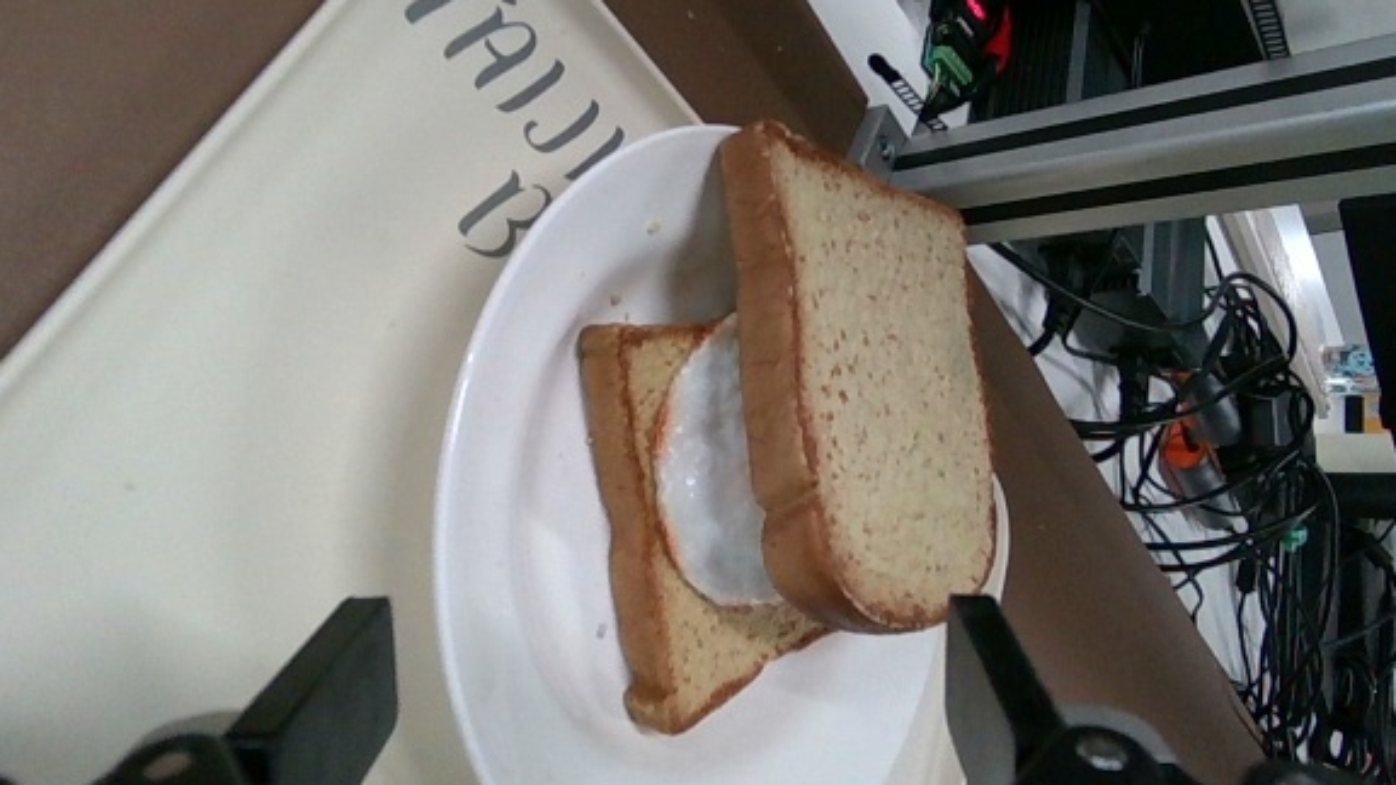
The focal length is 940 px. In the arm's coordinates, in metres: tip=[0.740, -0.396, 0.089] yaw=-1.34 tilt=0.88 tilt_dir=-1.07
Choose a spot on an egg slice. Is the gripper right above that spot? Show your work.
Egg slice: pixel (711, 517)
Going straight down, the gripper lands at: (444, 565)
Gap right in the picture ≈ 0.080 m
Gap up in the picture ≈ 0.001 m
Picture right, in the arm's axes = (cos(yaw), sin(yaw)) = (cos(-1.34), sin(-1.34)) = (0.229, -0.973)
Picture up, in the arm's axes = (-sin(yaw), cos(yaw)) = (0.973, 0.229)
Move = gap right × picture right + gap up × picture up = 0.080 × (0.229, -0.973) + 0.001 × (0.973, 0.229) = (0.019, -0.078) m
Target = tip + move = (0.740, -0.396) + (0.019, -0.078) = (0.759, -0.474) m
Length of the move = √(0.019² + (-0.078)²) = 0.080 m
Lined up (within 0.02 m)? 0.080 ≥ 0.02, so no
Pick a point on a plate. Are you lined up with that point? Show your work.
Plate: pixel (803, 752)
Going straight down, the gripper lands at: (444, 565)
Gap right in the picture ≈ 0.146 m
Gap up in the picture ≈ -0.088 m
Picture right, in the arm's axes = (cos(yaw), sin(yaw)) = (cos(-1.34), sin(-1.34)) = (0.229, -0.973)
Picture up, in the arm's axes = (-sin(yaw), cos(yaw)) = (0.973, 0.229)
Move = gap right × picture right + gap up × picture up = 0.146 × (0.229, -0.973) + (-0.088) × (0.973, 0.229) = (-0.052, -0.162) m
Target = tip + move = (0.740, -0.396) + (-0.052, -0.162) = (0.688, -0.558) m
Length of the move = √((-0.052)² + (-0.162)²) = 0.170 m
Lined up (within 0.02 m)? 0.170 ≥ 0.02, so no
